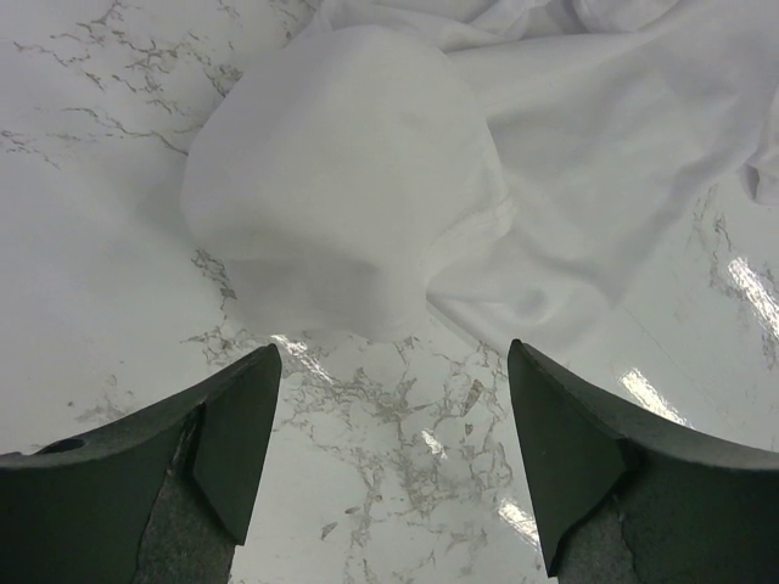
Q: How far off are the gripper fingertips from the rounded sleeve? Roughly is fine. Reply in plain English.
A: 8 cm in a straight line.
